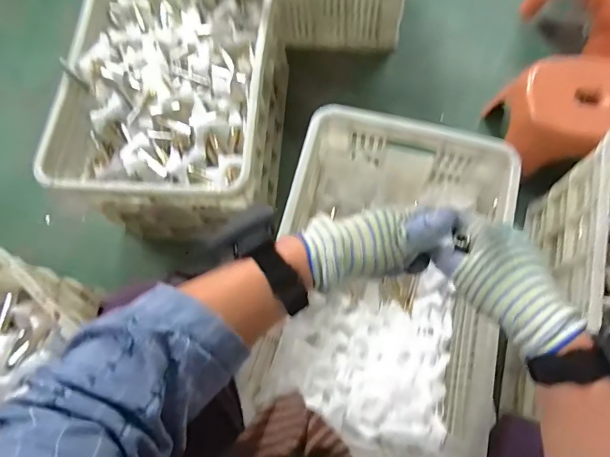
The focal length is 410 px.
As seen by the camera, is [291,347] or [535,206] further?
[535,206]

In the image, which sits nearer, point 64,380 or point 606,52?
point 64,380

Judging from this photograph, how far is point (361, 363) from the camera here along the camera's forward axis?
29.16 inches

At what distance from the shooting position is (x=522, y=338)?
333 mm

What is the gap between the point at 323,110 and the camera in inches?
27.16

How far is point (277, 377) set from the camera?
27.31 inches

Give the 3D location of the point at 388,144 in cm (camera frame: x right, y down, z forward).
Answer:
(15.9, -15.6, 75.4)

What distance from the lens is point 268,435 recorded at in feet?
1.661

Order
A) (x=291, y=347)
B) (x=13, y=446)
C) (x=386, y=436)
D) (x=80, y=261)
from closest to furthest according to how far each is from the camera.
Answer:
(x=13, y=446)
(x=386, y=436)
(x=291, y=347)
(x=80, y=261)

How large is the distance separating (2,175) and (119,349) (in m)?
1.141

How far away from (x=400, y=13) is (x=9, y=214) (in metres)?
1.172

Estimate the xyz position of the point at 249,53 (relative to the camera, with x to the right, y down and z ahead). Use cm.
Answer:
(-10.0, -33.1, 79.6)

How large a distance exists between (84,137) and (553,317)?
0.805 m

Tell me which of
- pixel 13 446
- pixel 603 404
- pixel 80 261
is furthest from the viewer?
pixel 80 261

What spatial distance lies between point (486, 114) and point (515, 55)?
196mm

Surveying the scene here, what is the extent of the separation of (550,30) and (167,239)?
3.953 feet

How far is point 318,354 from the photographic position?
0.742 meters

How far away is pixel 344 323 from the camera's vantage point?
783 millimetres

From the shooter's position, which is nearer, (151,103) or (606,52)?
(151,103)

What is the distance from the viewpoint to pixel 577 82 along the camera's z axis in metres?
0.773

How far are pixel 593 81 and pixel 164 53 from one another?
83.1 cm

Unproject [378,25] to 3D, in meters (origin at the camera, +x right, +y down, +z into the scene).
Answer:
(0.185, -0.497, 1.003)

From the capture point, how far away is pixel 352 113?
0.698 m
